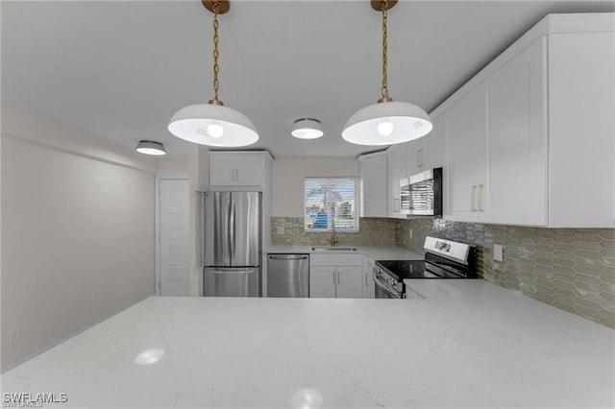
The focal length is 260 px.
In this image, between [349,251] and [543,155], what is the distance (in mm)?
2725

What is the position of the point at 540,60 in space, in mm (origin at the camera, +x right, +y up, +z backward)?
(1038, 644, -1138)

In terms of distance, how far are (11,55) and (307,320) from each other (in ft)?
7.43

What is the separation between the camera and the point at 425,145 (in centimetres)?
233

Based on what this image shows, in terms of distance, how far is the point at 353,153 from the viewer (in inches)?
153

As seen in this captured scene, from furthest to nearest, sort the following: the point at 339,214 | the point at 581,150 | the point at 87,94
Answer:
the point at 339,214 > the point at 87,94 > the point at 581,150

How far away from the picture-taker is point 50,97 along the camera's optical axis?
2.09 metres

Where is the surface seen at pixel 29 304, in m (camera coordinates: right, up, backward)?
(-2.78, -1.00, -2.55)

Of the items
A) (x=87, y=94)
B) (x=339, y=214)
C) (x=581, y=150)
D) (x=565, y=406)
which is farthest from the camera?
(x=339, y=214)

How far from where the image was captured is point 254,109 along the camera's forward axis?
2.27m

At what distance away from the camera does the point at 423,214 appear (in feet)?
7.43

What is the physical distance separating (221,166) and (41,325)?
8.45 feet

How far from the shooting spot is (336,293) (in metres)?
3.53

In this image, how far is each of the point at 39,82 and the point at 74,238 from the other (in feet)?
6.59

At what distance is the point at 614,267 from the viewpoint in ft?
3.80

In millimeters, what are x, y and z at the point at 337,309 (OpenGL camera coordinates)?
(154, -534, -1297)

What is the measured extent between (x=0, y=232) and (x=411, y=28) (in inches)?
144

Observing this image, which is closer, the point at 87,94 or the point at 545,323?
the point at 545,323

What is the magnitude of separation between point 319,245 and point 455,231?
7.13 feet

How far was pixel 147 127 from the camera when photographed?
2.81 m

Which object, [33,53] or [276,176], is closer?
[33,53]

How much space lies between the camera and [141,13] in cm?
117

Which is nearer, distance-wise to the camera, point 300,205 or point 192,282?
point 192,282
